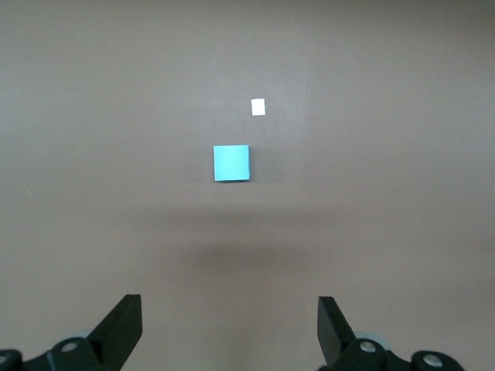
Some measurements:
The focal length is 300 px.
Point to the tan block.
I can't answer that: there isn't a tan block in the photo.

Find the blue block. Give the pixel, then the depth in millimeters.
<230, 162>, 527 mm

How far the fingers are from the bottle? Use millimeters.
I can't spot any bottle.

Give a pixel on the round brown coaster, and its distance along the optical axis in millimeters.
I can't spot any round brown coaster.

